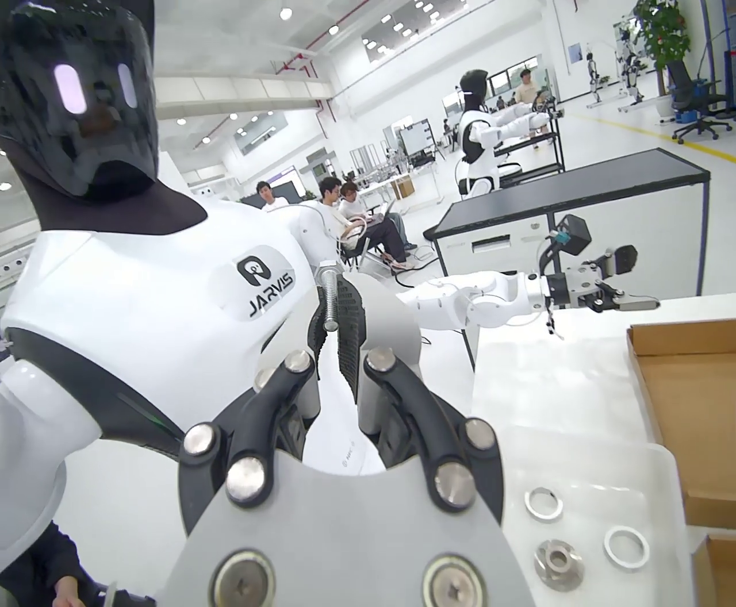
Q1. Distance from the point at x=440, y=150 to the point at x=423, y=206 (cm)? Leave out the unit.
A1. 119.1

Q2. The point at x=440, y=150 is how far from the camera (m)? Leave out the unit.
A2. 4.842

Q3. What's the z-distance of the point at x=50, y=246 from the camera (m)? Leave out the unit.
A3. 0.232

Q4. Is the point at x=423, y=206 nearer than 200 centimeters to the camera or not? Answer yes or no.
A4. No

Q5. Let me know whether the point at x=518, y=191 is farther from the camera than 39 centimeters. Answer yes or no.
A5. Yes

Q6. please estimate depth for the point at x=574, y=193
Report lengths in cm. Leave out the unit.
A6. 73.9

